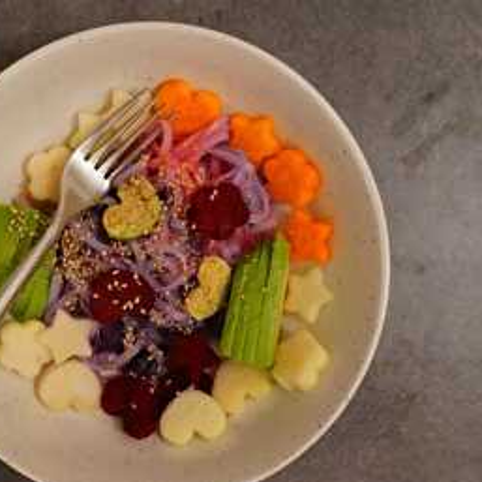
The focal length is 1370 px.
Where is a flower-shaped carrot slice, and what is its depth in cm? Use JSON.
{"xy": [188, 105], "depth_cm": 60.7}
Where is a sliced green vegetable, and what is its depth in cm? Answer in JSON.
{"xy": [256, 304], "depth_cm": 59.8}
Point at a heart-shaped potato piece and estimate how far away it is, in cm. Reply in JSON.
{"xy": [70, 387], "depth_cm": 61.5}
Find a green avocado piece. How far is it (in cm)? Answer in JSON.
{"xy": [272, 302], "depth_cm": 59.8}
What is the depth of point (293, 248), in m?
0.61
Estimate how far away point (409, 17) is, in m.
0.66
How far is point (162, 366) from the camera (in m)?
0.62
